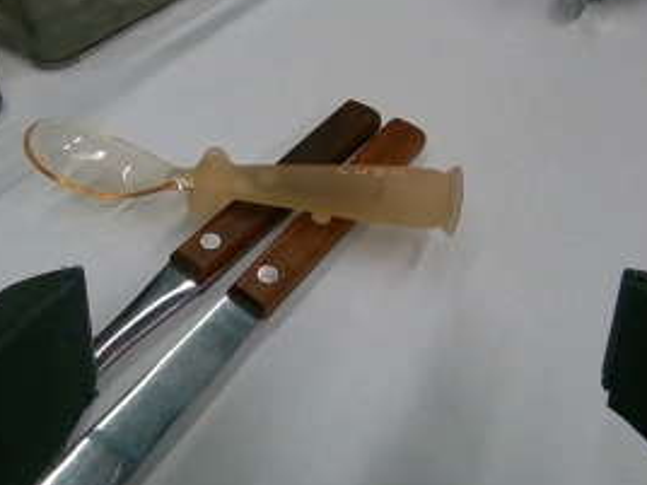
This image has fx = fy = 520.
### Give the depth of the translucent spoon at pixel <274, 182> relative to the camera. Give it in cm.
Roughly 15.4 centimeters.

### Is point <317, 305> nearer the camera than point <201, 413>, or is it the reverse?
Point <201, 413>.

### Find the distance between point <126, 155> and the camera. Give it in cm.
Roughly 16.1 centimeters.

### I want the depth gap: how far behind point <8, 384> is point <20, 8>, in cm?
Roughly 12.4 centimeters.

### I need the actual distance from the translucent spoon at pixel <274, 182> to point <20, 8>, not the on-screen one. Give it in cm.
Roughly 12.2 centimeters.

### If I'm looking through this camera, how far away is point <177, 167>, in cm?
Roughly 16.3 centimeters.

